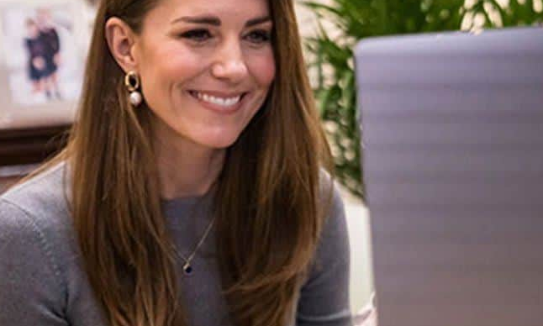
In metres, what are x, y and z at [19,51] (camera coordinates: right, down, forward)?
(-0.54, -0.24, 3.03)

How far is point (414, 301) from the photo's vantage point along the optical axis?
1.00 metres

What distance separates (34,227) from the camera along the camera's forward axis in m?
1.76

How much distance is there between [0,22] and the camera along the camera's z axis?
302 cm

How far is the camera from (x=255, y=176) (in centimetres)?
192

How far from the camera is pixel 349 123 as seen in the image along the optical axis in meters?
3.20

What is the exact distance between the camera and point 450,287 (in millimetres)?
1014

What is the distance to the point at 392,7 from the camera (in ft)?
10.3

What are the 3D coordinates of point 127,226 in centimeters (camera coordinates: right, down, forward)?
(-18, 8, 180)

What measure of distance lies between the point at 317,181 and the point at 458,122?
0.92 m

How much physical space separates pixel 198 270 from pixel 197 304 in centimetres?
5

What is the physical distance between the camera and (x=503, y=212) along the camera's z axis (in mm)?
1033

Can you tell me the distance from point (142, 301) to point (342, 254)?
1.19 feet

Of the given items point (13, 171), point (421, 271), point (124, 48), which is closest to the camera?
point (421, 271)

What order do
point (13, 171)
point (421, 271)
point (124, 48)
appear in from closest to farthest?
1. point (421, 271)
2. point (124, 48)
3. point (13, 171)

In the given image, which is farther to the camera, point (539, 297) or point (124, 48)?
point (124, 48)

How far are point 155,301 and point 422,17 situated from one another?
153 centimetres

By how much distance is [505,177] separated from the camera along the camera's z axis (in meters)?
1.03

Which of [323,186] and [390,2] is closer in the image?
[323,186]

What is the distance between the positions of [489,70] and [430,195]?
4.1 inches

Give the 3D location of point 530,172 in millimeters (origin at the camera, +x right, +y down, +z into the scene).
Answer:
(191, 7, 1044)

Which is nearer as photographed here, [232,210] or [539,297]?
[539,297]

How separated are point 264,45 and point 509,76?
0.78 meters
